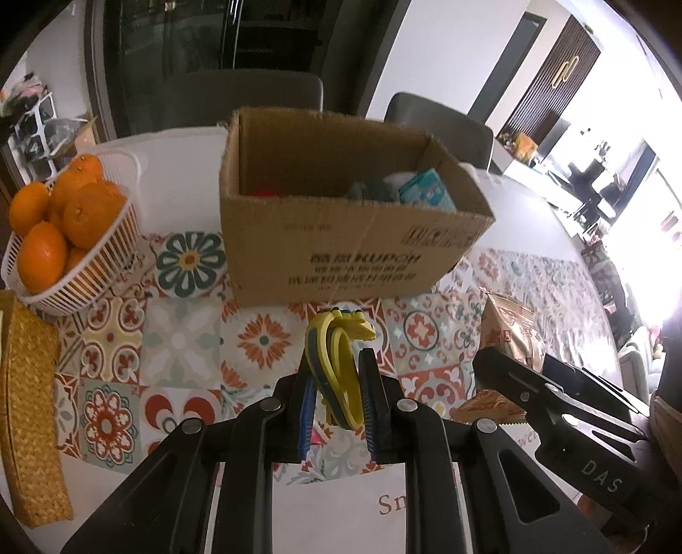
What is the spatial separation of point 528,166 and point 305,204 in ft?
9.659

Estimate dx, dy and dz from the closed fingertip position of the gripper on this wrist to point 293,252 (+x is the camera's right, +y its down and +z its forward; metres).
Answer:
(-0.033, -0.063, 0.066)

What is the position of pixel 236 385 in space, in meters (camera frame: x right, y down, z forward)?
(-0.098, 0.093, 0.230)

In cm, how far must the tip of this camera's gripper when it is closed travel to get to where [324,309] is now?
16.2

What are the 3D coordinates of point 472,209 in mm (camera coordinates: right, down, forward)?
(137, -82, 233)

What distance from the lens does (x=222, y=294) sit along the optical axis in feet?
0.887

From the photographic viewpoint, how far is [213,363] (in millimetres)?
234

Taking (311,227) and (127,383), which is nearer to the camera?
(311,227)

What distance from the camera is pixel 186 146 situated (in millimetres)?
377

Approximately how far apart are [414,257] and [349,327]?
145mm

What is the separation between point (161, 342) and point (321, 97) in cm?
52.7

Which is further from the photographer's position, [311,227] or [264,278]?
[264,278]

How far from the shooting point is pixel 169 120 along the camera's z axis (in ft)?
1.253

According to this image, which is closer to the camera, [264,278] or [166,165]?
[264,278]

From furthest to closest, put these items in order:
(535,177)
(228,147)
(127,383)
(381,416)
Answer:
1. (535,177)
2. (127,383)
3. (228,147)
4. (381,416)

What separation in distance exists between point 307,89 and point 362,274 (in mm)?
440

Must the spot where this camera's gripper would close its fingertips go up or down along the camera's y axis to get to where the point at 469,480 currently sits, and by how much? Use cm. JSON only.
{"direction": "down", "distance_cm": 2.2}

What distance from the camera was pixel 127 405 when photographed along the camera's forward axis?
0.601ft

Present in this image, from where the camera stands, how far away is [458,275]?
0.373 metres

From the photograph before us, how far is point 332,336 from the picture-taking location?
0.109 metres

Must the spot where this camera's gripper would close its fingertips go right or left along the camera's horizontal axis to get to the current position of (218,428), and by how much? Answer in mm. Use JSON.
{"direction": "left", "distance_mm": 39}

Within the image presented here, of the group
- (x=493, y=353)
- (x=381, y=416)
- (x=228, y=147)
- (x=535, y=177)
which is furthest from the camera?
(x=535, y=177)

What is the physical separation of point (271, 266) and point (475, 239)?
19.0cm

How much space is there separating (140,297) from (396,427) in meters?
0.299

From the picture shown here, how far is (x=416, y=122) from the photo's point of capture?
0.541 m

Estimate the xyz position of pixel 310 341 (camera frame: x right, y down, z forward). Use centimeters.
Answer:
(-1.1, 2.1, 10.4)

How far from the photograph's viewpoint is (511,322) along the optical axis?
124 millimetres
